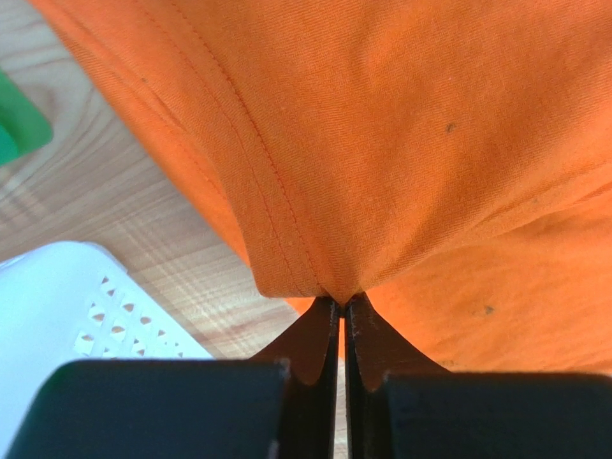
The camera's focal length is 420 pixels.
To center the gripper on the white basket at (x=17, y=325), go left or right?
Left.
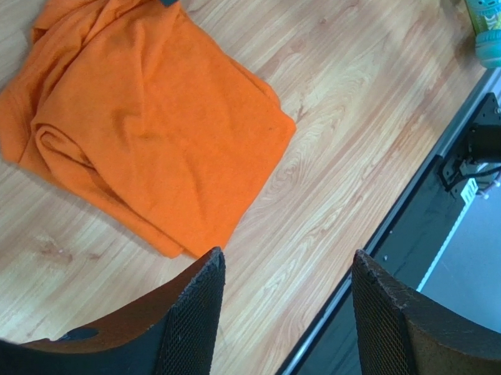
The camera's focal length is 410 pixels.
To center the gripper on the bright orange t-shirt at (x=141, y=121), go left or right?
Left.
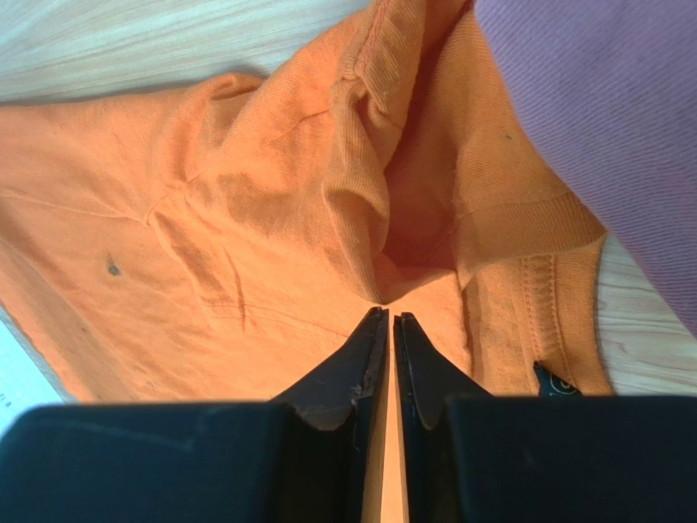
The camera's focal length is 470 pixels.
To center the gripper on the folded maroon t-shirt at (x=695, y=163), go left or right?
Right.
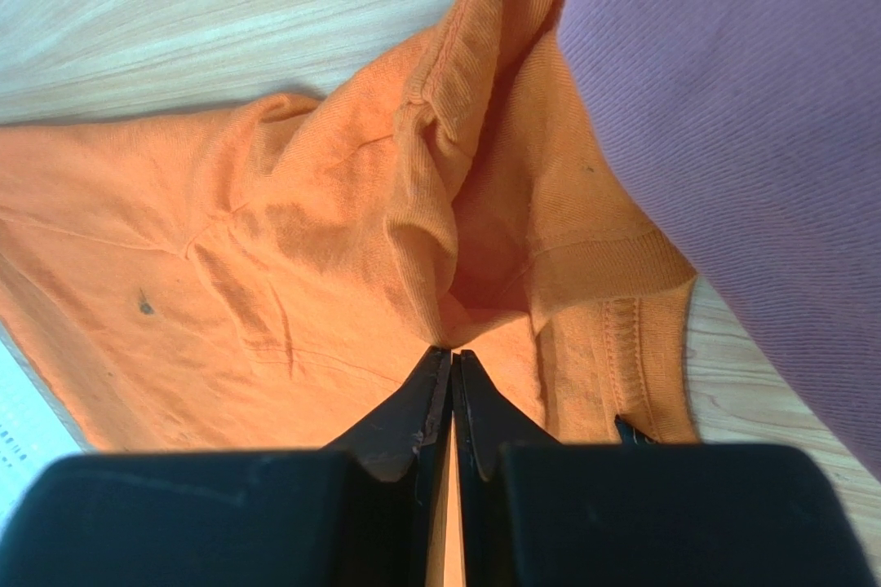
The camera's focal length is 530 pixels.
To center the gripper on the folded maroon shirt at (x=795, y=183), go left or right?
Right.
